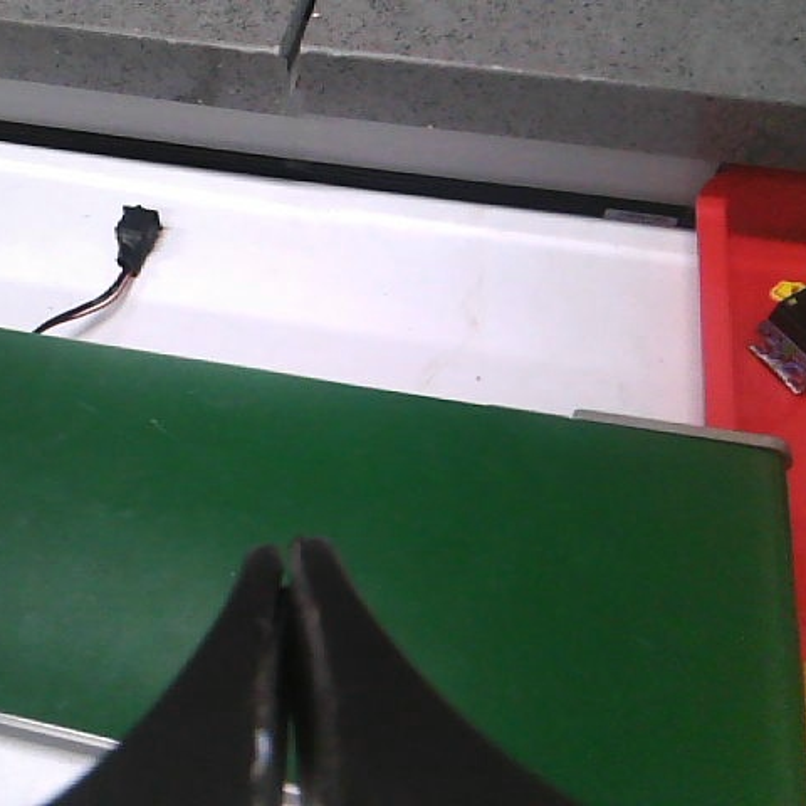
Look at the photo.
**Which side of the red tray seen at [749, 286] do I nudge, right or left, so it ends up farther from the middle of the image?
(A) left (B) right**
A

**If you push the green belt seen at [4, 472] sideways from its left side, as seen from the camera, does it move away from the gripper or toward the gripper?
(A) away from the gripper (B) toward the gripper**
B

